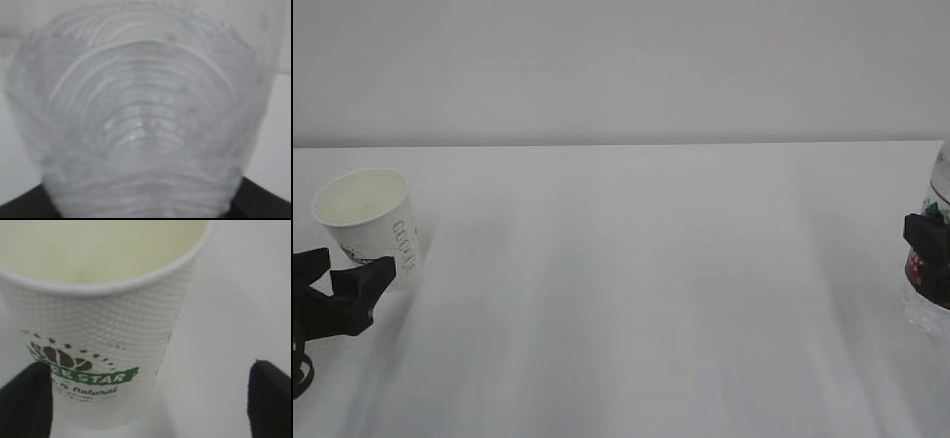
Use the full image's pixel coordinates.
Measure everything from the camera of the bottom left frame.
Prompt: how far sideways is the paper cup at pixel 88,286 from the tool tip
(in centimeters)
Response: 1.9 centimeters left

